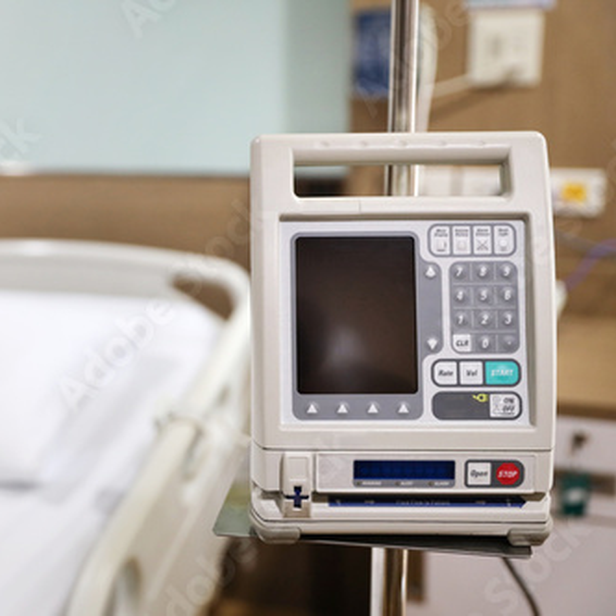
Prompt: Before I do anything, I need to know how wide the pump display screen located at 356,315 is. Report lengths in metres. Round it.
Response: About 0.07 metres.

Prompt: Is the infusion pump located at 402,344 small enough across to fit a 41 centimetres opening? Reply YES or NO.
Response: YES.

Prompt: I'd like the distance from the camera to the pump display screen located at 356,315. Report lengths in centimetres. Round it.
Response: About 82 centimetres.

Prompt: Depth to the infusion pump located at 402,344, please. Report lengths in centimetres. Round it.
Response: About 82 centimetres.

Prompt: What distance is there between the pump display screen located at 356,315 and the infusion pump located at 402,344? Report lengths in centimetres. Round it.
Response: About 3 centimetres.

